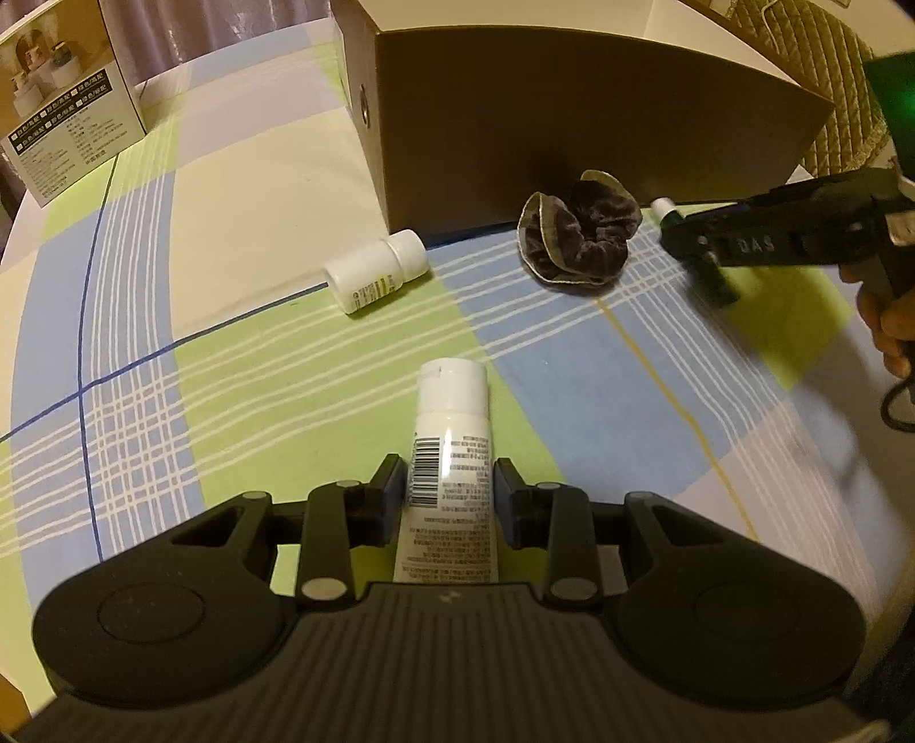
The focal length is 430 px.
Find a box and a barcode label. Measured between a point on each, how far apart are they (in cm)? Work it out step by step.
Box: pixel (481, 104), depth: about 15.5 cm
Barcode label: pixel (427, 450), depth: about 14.4 cm
Gap in the image plane: about 14.0 cm
Depth gap = 15.5 - 14.4 = 1.1 cm
Total distance = sqrt(gap in the image plane^2 + depth gap^2) = sqrt(14.0^2 + 1.1^2) = 14.0 cm
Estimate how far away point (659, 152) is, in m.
0.20
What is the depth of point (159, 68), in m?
0.83
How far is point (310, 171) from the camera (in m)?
0.25
